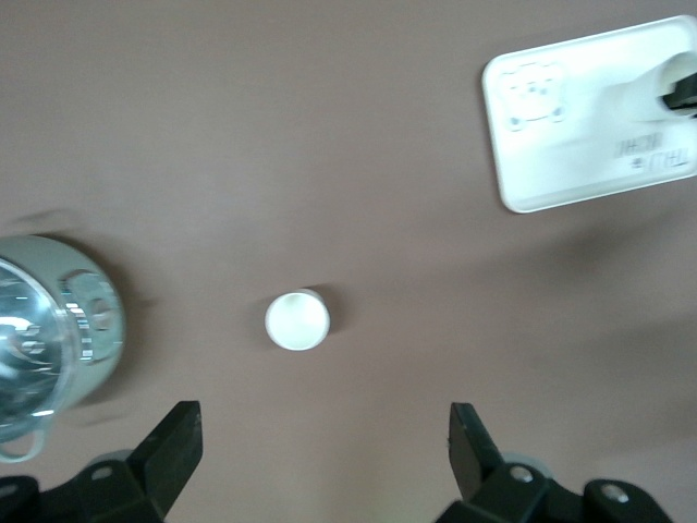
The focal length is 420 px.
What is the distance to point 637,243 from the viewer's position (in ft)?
2.07

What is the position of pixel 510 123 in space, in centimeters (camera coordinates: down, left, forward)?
(-20.3, -22.6, 59.9)

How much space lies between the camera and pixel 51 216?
602 millimetres

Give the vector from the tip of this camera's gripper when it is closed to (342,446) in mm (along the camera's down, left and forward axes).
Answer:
(221, 5, 498)

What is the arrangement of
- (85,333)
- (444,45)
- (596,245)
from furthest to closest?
(596,245) > (444,45) > (85,333)

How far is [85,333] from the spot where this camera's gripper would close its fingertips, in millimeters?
471

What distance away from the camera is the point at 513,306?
0.64m

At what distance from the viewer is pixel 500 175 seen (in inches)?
23.93

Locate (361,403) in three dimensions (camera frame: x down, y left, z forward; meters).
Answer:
(0.213, -0.014, 0.653)

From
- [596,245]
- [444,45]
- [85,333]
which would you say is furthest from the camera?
[596,245]

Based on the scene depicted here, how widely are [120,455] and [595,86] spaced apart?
901mm

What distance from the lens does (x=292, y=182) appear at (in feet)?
1.99

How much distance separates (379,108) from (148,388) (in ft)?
1.77

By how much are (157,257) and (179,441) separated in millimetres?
539

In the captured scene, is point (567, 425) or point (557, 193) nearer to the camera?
point (557, 193)

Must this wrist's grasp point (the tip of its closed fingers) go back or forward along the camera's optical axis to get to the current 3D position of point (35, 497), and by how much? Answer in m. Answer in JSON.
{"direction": "back", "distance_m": 0.064}

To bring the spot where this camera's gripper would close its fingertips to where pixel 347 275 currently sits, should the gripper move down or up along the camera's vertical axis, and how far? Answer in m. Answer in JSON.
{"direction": "up", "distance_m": 0.049}

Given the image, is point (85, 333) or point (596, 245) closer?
point (85, 333)

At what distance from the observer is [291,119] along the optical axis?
59.3 cm

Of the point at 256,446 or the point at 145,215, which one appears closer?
the point at 145,215

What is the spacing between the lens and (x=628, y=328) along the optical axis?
0.65 metres

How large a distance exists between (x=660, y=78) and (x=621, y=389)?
453 mm

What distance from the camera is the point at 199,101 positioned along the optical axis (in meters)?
0.59

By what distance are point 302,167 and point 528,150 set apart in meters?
0.33

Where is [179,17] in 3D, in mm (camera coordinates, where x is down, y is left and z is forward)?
(-339, 236, 571)

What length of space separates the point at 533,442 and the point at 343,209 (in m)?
0.48

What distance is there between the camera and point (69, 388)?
1.658 feet
